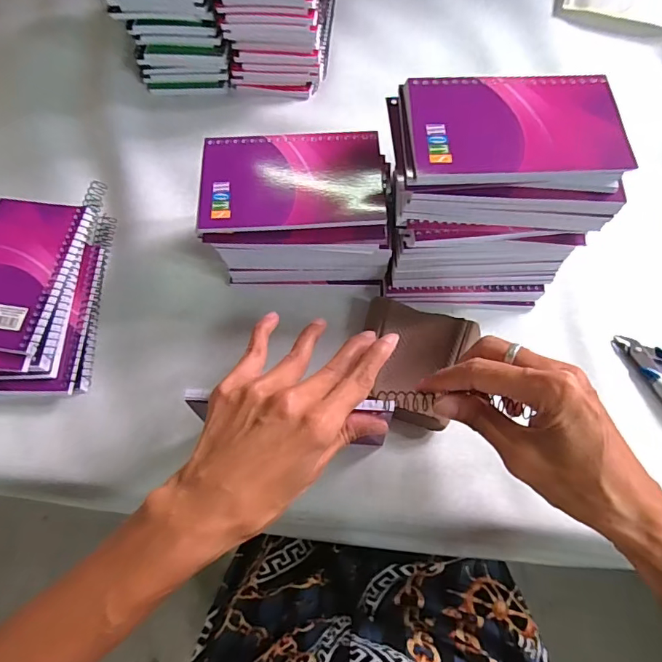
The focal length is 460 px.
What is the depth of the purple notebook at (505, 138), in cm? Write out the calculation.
Endpoints: (406, 130), (625, 130)
Actual size: about 13.7 cm
Size in pixels = 625 - 406 = 219 px
Depth = focal length * actual size / size in pixels = 460 * 13.7 / 219 = 28.8 cm
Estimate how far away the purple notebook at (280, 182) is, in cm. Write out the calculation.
Endpoints: (199, 186), (385, 179)
Actual size: about 13.5 cm
Size in pixels = sqrt((385 - 199)^2 + (186 - 179)^2) = 186 px
Depth = focal length * actual size / size in pixels = 460 * 13.5 / 186 = 33.4 cm
